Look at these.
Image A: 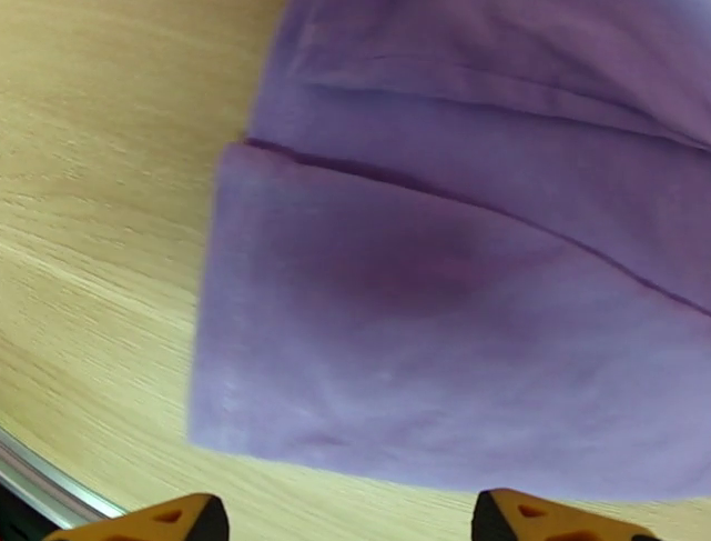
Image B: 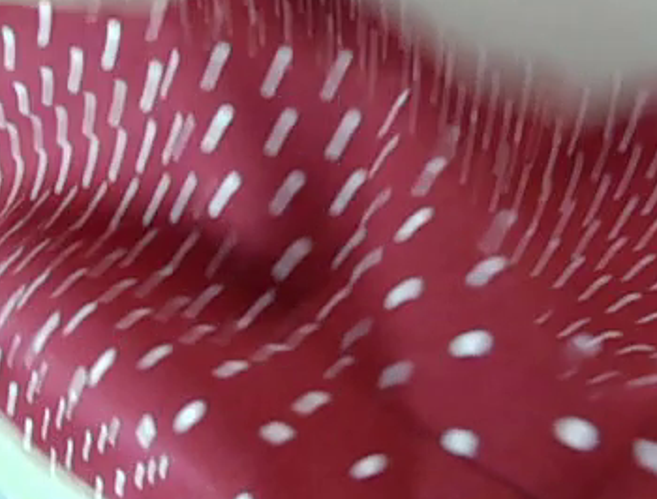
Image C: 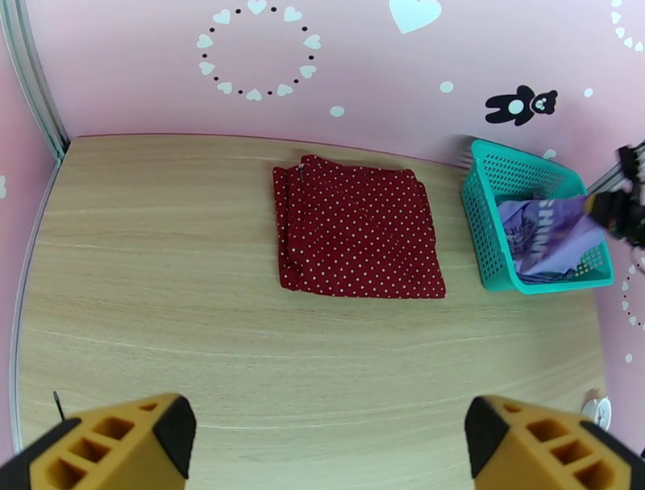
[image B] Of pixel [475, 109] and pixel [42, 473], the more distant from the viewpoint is pixel [42, 473].
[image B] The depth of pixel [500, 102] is 297 millimetres.
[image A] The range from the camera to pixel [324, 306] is 153 millimetres.
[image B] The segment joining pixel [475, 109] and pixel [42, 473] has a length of 304 millimetres.
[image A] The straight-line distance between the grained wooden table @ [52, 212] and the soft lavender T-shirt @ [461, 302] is 155 millimetres.
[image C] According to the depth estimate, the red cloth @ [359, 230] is 445 millimetres from the camera.
